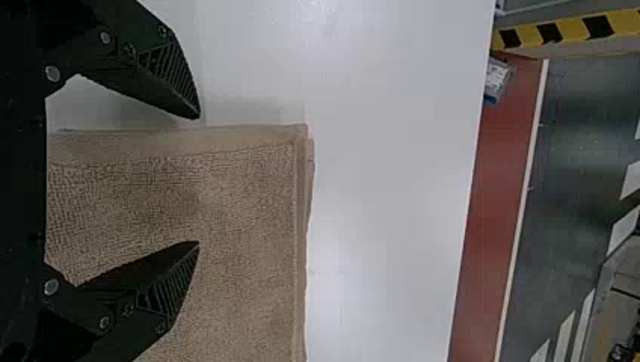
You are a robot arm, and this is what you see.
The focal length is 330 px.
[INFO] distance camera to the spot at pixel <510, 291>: 115 in
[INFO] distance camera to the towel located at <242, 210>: 9 in
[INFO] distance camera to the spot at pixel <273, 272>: 10 in
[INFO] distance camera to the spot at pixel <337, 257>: 12 in
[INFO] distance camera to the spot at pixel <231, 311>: 9 in
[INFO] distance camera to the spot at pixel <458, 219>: 16 in
